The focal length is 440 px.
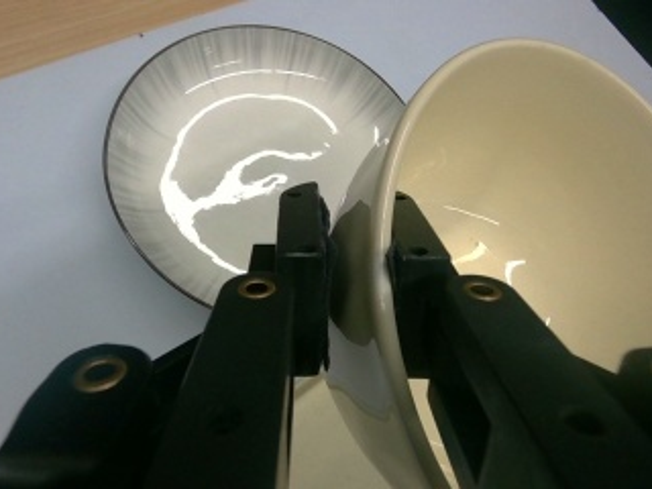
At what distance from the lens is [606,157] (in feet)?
0.412

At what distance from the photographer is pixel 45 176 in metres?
0.232

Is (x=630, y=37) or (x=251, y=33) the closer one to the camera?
(x=251, y=33)

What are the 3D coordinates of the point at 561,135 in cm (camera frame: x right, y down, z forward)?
(6.6, -3.1, 12.6)

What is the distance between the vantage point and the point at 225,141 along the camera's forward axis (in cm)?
26.2

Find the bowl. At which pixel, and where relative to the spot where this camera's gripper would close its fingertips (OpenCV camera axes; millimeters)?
(555, 204), offset (70, -8, 32)

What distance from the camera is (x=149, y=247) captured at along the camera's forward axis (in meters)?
0.210

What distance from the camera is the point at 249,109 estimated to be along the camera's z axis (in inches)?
10.69

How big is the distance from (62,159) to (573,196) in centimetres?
24.4

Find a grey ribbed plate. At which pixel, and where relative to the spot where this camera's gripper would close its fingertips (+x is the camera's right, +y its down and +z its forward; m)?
[216,153], offset (-0.066, -0.049, 0.151)

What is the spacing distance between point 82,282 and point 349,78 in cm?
19.6

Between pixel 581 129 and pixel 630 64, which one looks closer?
pixel 581 129

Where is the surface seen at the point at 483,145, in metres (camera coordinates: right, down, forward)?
(0.045, -0.029, 0.129)

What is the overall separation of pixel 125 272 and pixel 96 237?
0.080 ft

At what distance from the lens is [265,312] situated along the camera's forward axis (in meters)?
0.068

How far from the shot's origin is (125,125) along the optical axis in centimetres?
22.7

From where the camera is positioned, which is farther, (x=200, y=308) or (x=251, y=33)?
(x=251, y=33)

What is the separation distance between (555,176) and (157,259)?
168 millimetres

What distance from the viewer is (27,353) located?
7.99 inches
